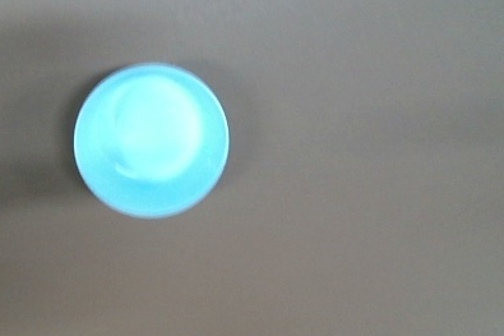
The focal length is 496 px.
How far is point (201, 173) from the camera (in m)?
0.417
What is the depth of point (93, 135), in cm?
40.4
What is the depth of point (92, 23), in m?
0.387
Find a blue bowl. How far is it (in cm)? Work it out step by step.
Location: (152, 141)
Endpoints: (96, 196), (206, 85)
Apparent size = sqrt((206 - 96)^2 + (196 - 85)^2) = 156 px
Actual size: about 12.7 cm
Depth = focal length * actual size / apparent size = 496 * 12.7 / 156 = 40.4 cm
